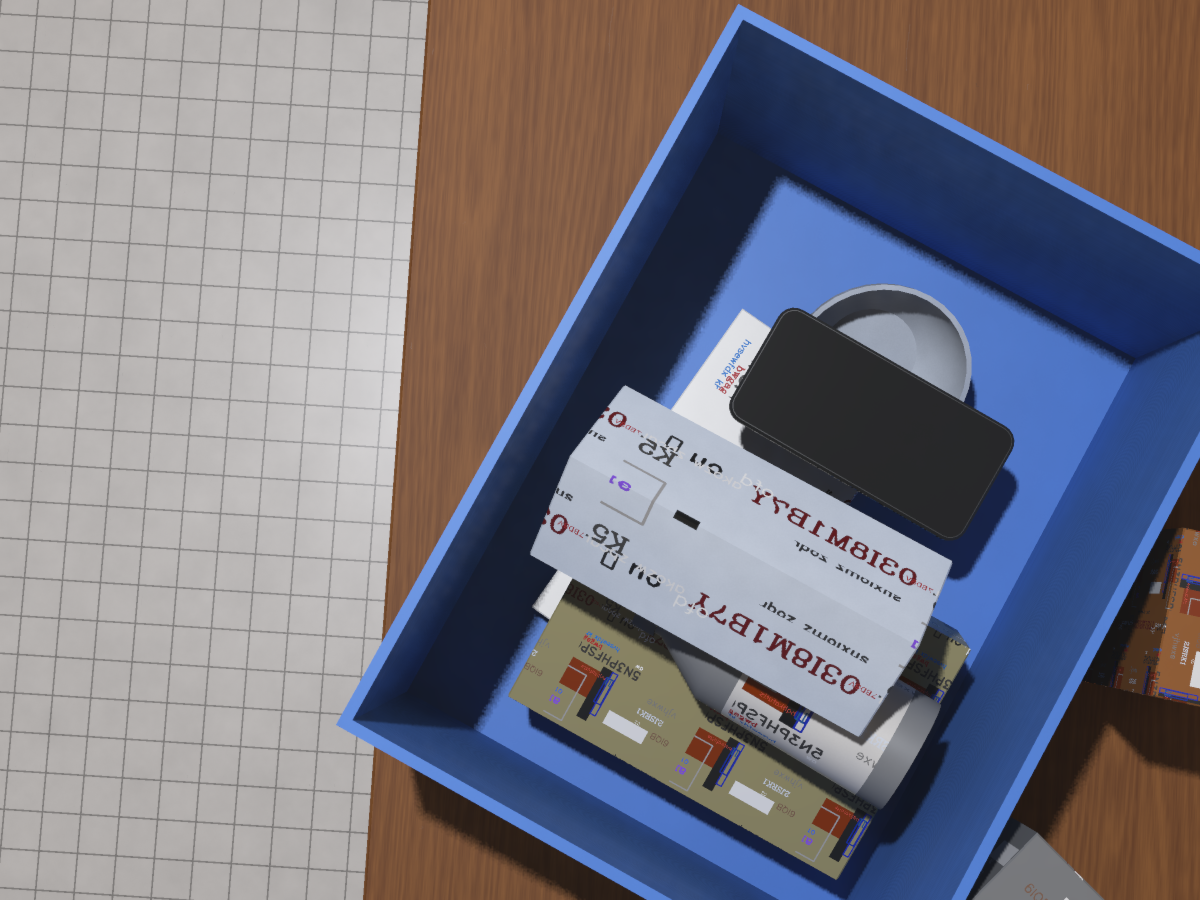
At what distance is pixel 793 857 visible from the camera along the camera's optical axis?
1037 mm

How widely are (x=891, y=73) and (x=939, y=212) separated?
13.3 centimetres

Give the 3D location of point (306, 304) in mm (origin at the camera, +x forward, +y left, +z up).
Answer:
(1869, 314, 156)

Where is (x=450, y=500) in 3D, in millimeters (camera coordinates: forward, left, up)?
(1058, 91, -31)

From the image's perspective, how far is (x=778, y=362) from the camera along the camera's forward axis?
0.97m

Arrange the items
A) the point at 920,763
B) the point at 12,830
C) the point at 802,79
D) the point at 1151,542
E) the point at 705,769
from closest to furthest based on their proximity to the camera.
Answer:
the point at 1151,542 → the point at 802,79 → the point at 705,769 → the point at 920,763 → the point at 12,830

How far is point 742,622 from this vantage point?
0.85 m

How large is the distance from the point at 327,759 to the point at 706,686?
39.74 inches

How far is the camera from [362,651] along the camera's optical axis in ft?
6.04

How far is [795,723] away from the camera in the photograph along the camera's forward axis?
0.89 meters

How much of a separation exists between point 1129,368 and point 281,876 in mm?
1123

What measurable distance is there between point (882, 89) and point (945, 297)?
23.8cm

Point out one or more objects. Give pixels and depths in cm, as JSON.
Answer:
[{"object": "box", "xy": [741, 559], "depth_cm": 83.5}]

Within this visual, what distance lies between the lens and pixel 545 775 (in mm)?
1014

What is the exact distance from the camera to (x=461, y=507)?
838 mm

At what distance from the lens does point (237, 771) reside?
183.3cm

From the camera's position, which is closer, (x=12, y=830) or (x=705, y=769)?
(x=705, y=769)

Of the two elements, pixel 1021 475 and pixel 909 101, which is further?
pixel 1021 475
